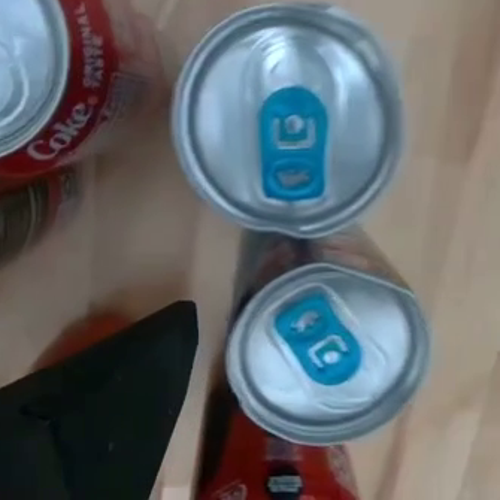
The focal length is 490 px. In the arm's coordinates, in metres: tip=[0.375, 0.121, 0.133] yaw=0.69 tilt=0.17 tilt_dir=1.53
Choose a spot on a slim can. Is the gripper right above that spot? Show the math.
Slim can: at (329, 341)
Going straight down, the gripper lands at: (358, 302)
Error right in the image ~ -0.008 m
Error up in the image ~ -0.009 m
Image right, in the arm's axes = (cos(yaw), sin(yaw)) = (cos(0.69), sin(0.69)) = (0.771, 0.637)
Image up, in the arm's axes = (-sin(yaw), cos(yaw)) = (-0.637, 0.771)
Move = error right * image right + error up * image up = -0.008 * (0.771, 0.637) + (-0.009) * (-0.637, 0.771) = (0.000, -0.012) m
New position = tip + move = (0.375, 0.121) + (0.000, -0.012) = (0.375, 0.109) m
Distance to move = sqrt(0.000**2 + (-0.012)**2) = 0.012 m
Lined up (within 0.02 m)? 0.012 < 0.02, so yes
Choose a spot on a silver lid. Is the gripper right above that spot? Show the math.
Silver lid: at (288, 124)
Going straight down, the gripper lands at: (358, 302)
Error right in the image ~ -0.017 m
Error up in the image ~ 0.042 m
Image right, in the arm's axes = (cos(yaw), sin(yaw)) = (cos(0.69), sin(0.69)) = (0.771, 0.637)
Image up, in the arm's axes = (-sin(yaw), cos(yaw)) = (-0.637, 0.771)
Move = error right * image right + error up * image up = -0.017 * (0.771, 0.637) + 0.042 * (-0.637, 0.771) = (-0.040, 0.022) m
New position = tip + move = (0.375, 0.121) + (-0.040, 0.022) = (0.335, 0.143) m
Distance to move = sqrt((-0.040)**2 + 0.022**2) = 0.046 m
Lined up (within 0.02 m)? 0.046 >= 0.02, so no
